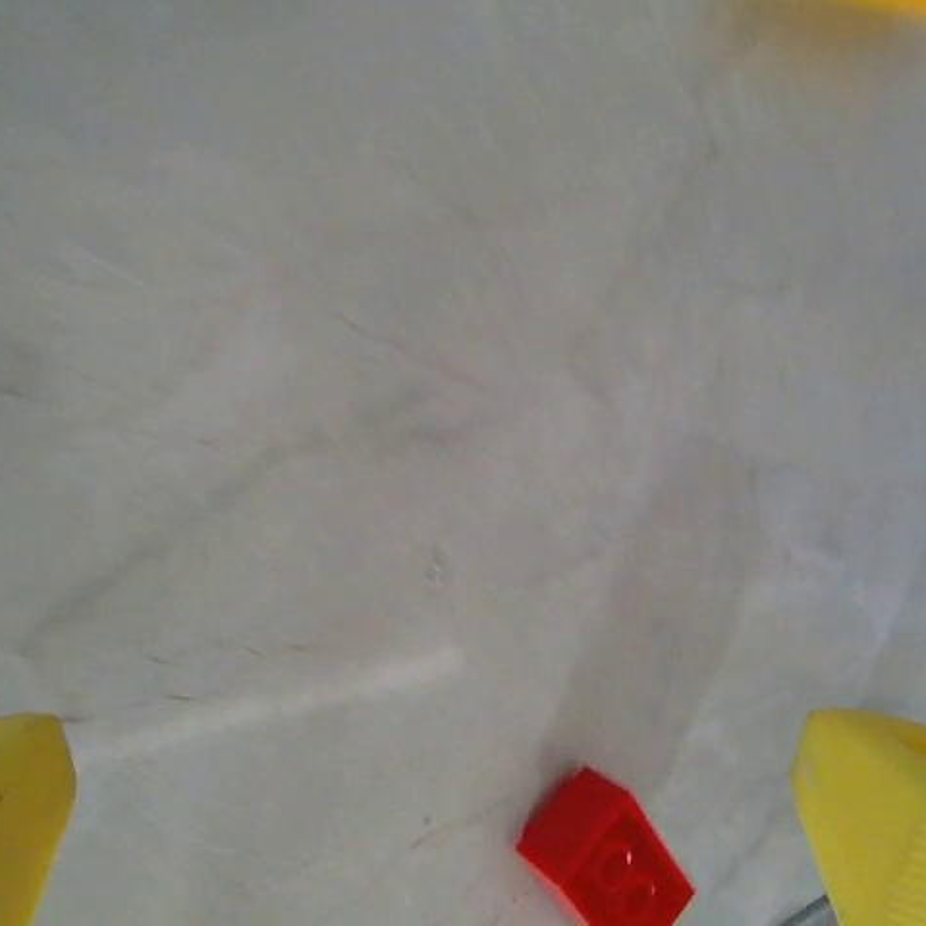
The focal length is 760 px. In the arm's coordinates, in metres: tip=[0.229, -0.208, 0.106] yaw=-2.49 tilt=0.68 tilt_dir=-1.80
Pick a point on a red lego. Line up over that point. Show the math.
Red lego: at (604, 851)
Going straight down, the gripper lands at: (217, 611)
Error right in the image ≈ 0.098 m
Error up in the image ≈ -0.075 m
Image right, in the arm's axes = (cos(yaw), sin(yaw)) = (cos(-2.49), sin(-2.49)) = (-0.795, -0.606)
Image up, in the arm's axes = (-sin(yaw), cos(yaw)) = (0.606, -0.795)
Move = error right × image right + error up × image up = 0.098 × (-0.795, -0.606) + (-0.075) × (0.606, -0.795) = (-0.123, 0.000) m
Target = tip + move = (0.229, -0.208) + (-0.123, 0.000) = (0.106, -0.208) m
Distance to move = √((-0.123)² + 0.000²) = 0.123 m
Already lined up (within 0.02 m)? 0.123 ≥ 0.02, so no
